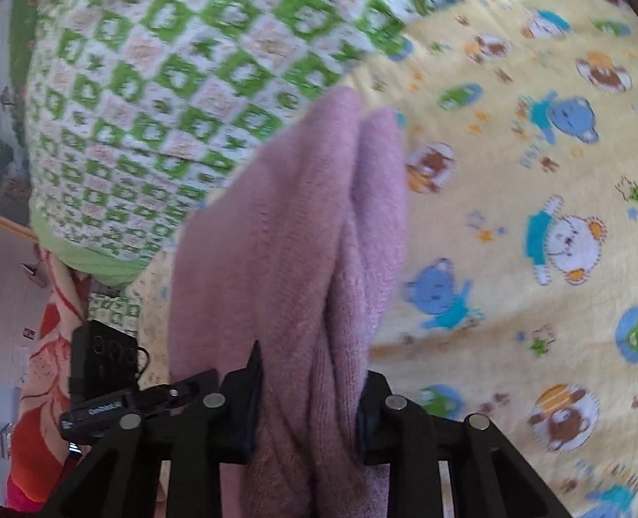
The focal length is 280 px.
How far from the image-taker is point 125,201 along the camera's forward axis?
1.227 ft

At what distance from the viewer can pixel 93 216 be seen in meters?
0.388

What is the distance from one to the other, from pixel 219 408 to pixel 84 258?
758 millimetres

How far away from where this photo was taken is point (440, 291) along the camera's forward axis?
0.115 m

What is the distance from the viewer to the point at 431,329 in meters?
0.115

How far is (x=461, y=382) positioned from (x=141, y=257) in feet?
2.134

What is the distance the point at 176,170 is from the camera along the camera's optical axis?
0.318m

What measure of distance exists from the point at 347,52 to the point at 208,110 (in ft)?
0.482

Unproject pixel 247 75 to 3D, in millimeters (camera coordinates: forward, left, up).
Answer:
(209, 61, 166)

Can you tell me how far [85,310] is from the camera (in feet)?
1.936

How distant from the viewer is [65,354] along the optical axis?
0.503 m

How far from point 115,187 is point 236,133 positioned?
0.747 ft

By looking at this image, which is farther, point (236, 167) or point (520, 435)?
point (236, 167)

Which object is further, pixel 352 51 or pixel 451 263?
pixel 352 51

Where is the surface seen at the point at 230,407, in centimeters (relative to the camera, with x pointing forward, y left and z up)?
(7.2, 2.6, -4.3)

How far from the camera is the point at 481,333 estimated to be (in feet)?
0.324

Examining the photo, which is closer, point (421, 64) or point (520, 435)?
point (520, 435)
